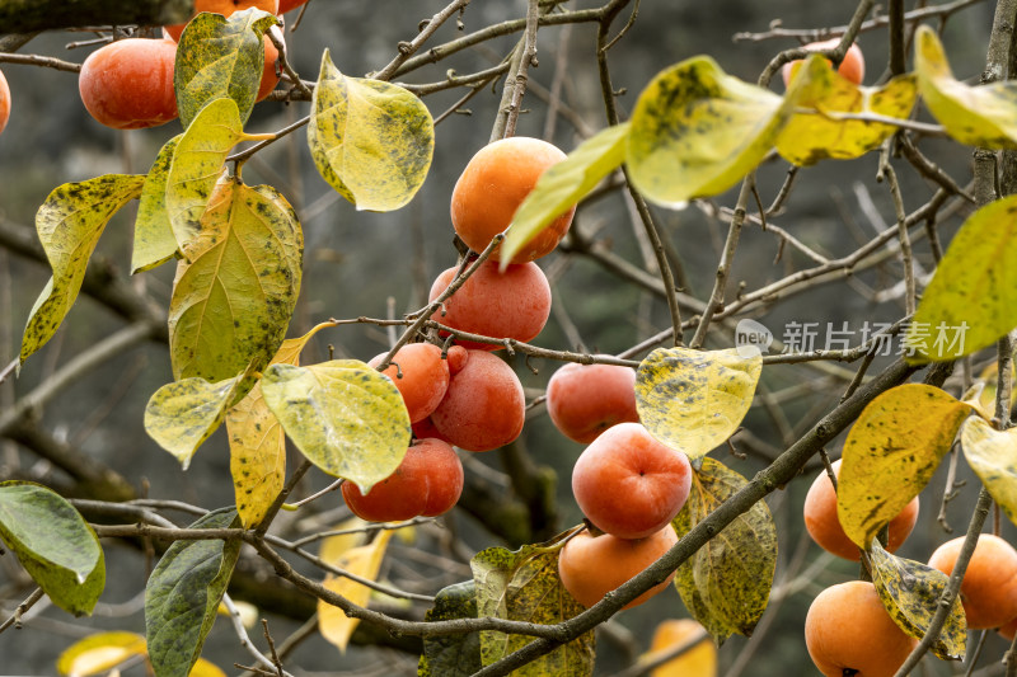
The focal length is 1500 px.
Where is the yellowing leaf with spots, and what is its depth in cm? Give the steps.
Location: (235, 285)
Endpoints: (205, 379), (266, 186)
Apparent size = sqrt((266 - 205)^2 + (379 - 186)^2) = 202 px
True size: about 10.0 cm
Depth = focal length * true size / apparent size = 1500 * 10.0 / 202 = 74.3 cm
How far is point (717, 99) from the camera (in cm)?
54.4
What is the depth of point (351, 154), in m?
0.694
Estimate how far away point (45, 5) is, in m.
0.593
